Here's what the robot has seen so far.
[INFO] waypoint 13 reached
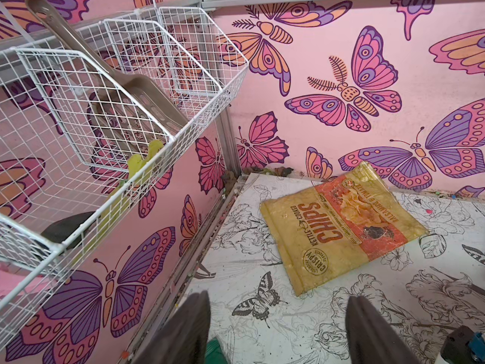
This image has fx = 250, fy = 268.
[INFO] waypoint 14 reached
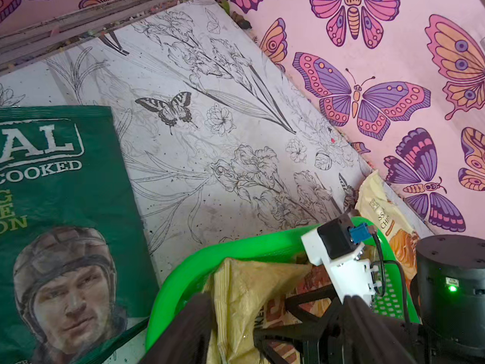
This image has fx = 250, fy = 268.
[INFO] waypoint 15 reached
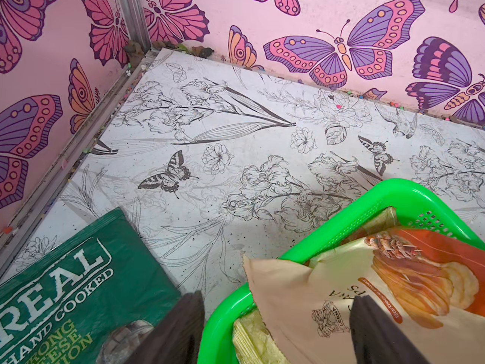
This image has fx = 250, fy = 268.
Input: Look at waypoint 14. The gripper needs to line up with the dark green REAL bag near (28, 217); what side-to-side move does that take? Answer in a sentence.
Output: The off-center distance of the dark green REAL bag near (28, 217) from the gripper centerline is 23.4 centimeters left.
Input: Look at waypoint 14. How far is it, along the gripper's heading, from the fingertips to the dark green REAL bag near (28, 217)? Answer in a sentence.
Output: The forward distance from the fingertips along the gripper's pointing direction to the dark green REAL bag near (28, 217) is 12.8 centimeters.
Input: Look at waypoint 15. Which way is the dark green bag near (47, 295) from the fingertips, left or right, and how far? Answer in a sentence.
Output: Measured left/right from the fingertips, the dark green bag near (47, 295) sits 27.5 centimeters left.
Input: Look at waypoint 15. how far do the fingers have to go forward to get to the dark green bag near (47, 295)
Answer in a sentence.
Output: For the fingertips to be even with the dark green bag near (47, 295), the arm must advance 14.0 centimeters.
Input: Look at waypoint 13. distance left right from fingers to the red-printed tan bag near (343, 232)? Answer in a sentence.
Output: Compared with the fingertips, the red-printed tan bag near (343, 232) sits off to the side by 12.9 centimeters right.
